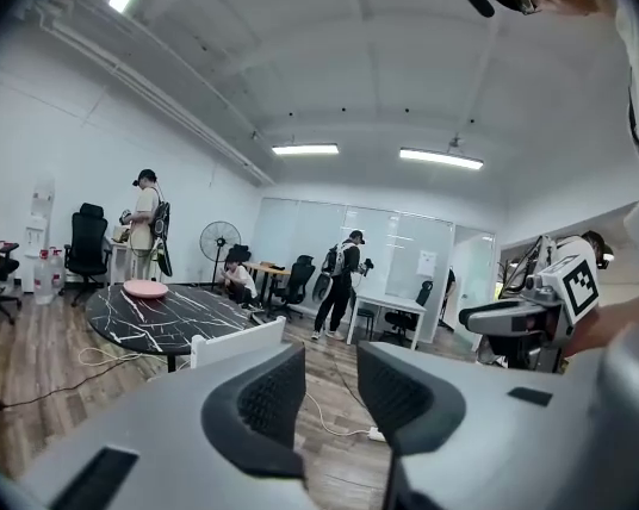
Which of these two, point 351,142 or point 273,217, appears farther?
point 273,217

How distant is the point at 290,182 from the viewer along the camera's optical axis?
401.5 cm

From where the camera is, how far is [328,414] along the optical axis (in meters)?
1.064

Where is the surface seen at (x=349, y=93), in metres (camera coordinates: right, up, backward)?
(0.437, 2.502, -2.201)

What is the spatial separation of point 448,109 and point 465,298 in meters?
3.389

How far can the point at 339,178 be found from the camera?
12.020ft

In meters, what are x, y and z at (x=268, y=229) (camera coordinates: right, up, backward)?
(-1.161, 0.587, -4.029)

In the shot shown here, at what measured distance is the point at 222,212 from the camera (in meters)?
3.430

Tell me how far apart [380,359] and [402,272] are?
337.1 centimetres

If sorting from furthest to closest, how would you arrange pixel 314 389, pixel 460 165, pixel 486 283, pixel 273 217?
pixel 273 217, pixel 486 283, pixel 460 165, pixel 314 389

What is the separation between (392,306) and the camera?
2406mm

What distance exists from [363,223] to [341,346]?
88.65 inches

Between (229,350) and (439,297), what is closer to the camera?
(229,350)

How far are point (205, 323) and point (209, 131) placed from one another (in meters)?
3.026

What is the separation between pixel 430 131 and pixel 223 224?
4.068m

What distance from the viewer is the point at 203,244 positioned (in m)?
2.915

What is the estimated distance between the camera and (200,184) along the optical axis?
2.877 m

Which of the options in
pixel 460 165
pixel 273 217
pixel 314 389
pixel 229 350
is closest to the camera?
pixel 229 350

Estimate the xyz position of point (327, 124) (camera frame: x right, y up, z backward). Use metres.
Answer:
(0.122, 2.467, -2.959)

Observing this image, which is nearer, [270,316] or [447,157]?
[447,157]

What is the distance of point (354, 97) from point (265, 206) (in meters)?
2.949

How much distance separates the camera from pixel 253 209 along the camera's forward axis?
4.143 metres

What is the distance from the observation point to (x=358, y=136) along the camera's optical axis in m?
3.035
